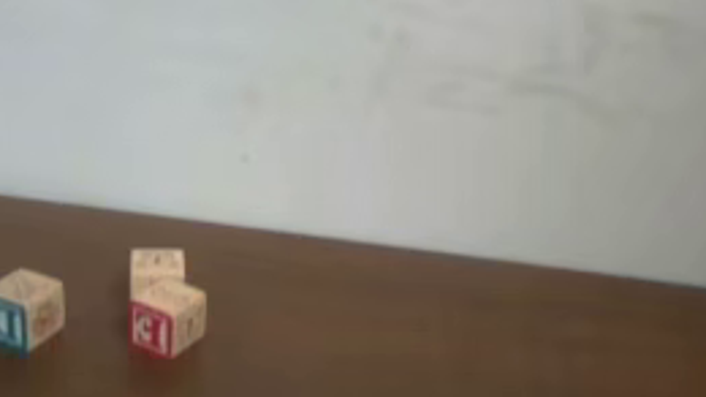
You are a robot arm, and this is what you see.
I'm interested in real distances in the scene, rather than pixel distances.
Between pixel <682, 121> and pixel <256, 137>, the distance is 302 mm.
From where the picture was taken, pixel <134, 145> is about 644 mm away.
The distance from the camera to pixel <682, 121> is 607 mm.
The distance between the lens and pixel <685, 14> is 579 mm.
